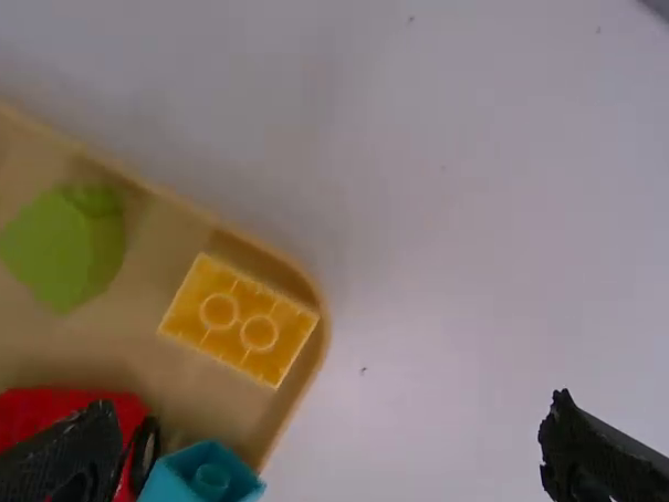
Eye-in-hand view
If the image were wrongly displayed as its mirror image, which way would one look from the blue plastic block seen at <183, 497> to find the green block seen at <63, 246>, right or left?
right

Which way, right or left, is the wrong direction to pan the camera to centre the blue plastic block seen at <183, 497>?
right

To crop the blue plastic block seen at <183, 497> out of the photo while keeping the green block seen at <63, 246>, which edge should you trim from: bottom or top?
bottom

Pushing it toward the image centre, which direction does the green block seen at <63, 246> go: left or right?
right

